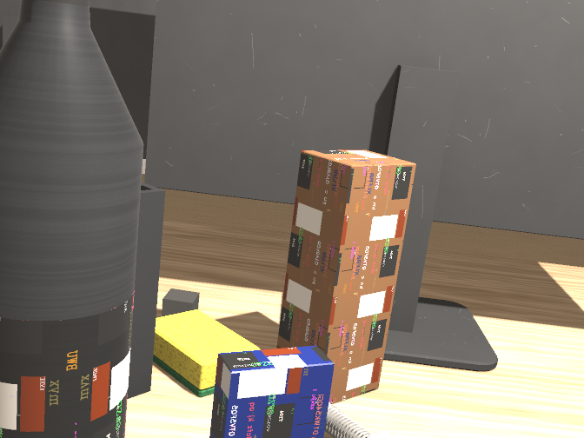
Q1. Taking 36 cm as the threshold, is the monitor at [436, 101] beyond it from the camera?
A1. yes

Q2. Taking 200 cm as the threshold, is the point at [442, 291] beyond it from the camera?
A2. no

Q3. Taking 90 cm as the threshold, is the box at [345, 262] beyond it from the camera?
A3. no

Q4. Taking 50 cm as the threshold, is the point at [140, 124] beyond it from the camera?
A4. yes

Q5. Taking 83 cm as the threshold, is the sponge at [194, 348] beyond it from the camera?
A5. no

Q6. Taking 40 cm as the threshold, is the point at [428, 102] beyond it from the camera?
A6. yes

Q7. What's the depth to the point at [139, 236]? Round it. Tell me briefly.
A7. Estimated at 51 cm.

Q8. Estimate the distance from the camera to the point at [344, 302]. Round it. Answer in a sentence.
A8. It's 55 cm away.

